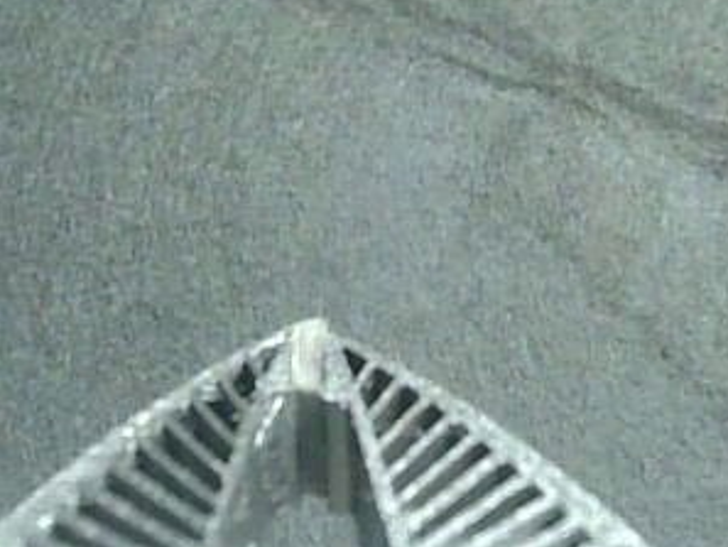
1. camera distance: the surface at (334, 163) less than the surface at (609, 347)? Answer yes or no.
No
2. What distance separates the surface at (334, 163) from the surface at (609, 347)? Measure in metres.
approx 0.069m
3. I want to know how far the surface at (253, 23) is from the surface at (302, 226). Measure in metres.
Around 0.059m.
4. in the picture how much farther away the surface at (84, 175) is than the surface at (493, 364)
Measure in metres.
Roughly 0.043m farther from the camera.
